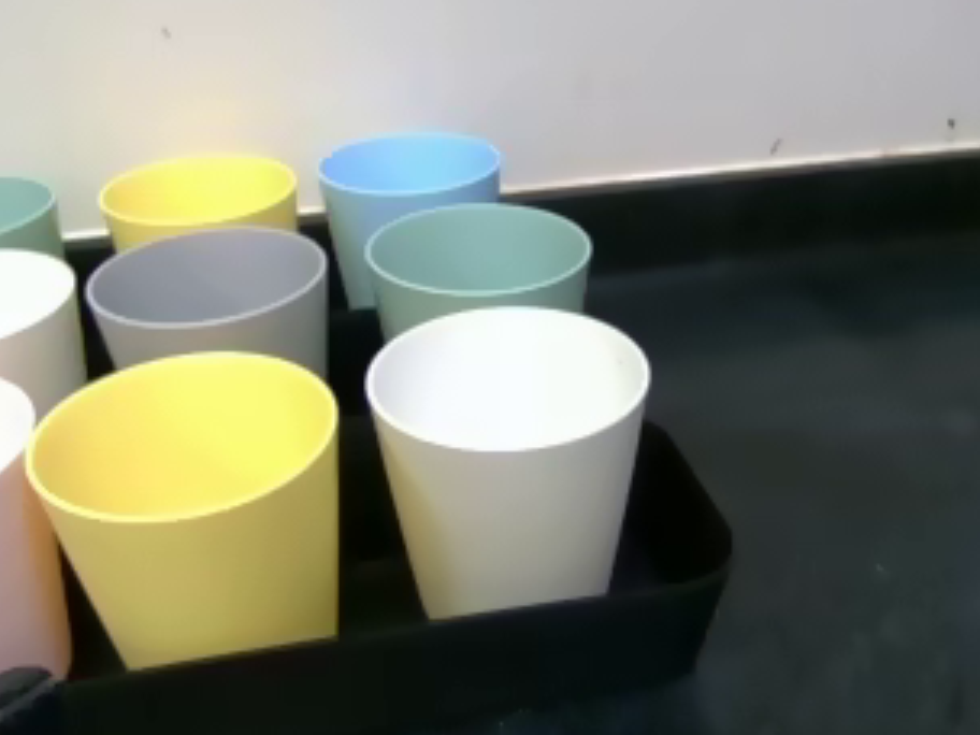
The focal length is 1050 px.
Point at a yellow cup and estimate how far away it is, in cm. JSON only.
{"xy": [185, 456], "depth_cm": 28.6}
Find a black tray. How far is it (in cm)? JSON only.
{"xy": [404, 672], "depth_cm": 26.6}
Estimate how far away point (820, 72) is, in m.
0.501
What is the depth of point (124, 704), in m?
0.251
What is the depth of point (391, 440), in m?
0.254
